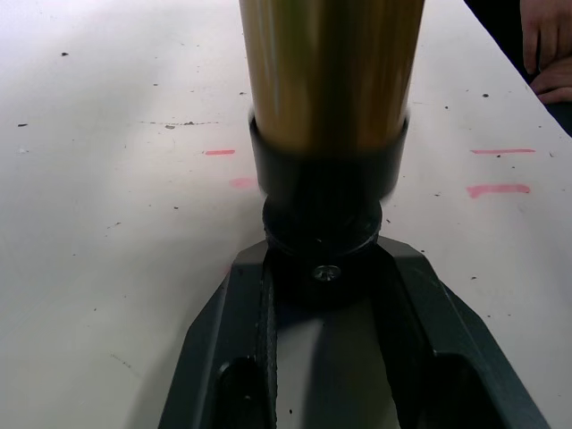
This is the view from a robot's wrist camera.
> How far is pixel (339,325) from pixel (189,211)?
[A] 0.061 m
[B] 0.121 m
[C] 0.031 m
[A]
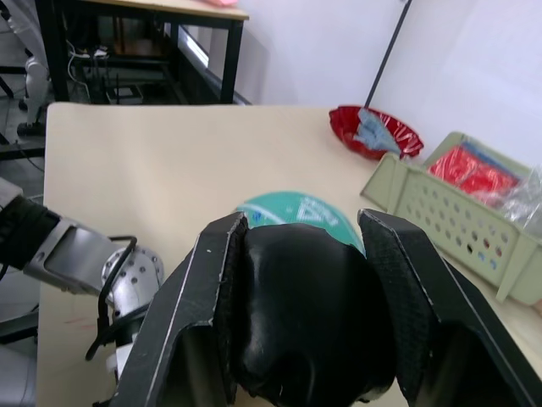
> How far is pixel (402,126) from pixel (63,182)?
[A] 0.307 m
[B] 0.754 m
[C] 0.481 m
[B]
